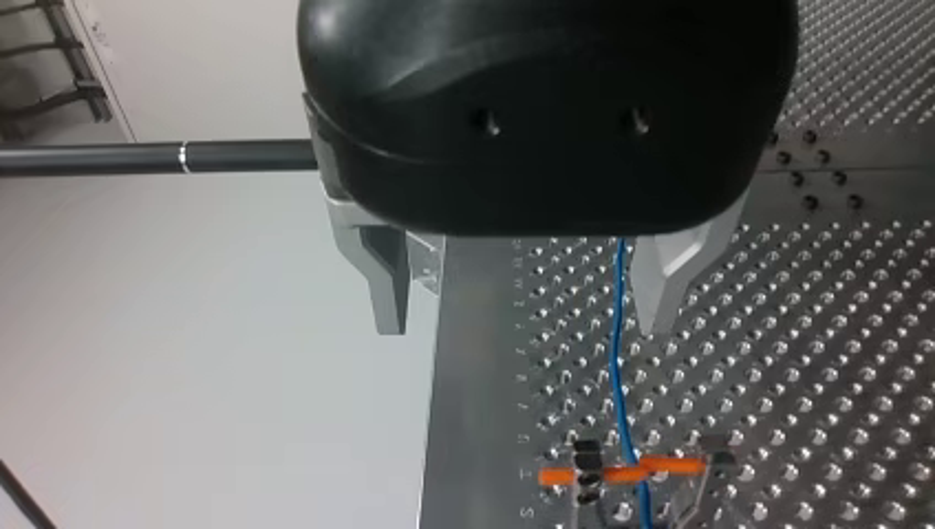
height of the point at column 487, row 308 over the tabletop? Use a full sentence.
Measured up from the tabletop, the point at column 487, row 308 is at 0.000 metres.
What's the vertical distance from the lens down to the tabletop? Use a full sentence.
The camera is 0.285 metres above the tabletop.
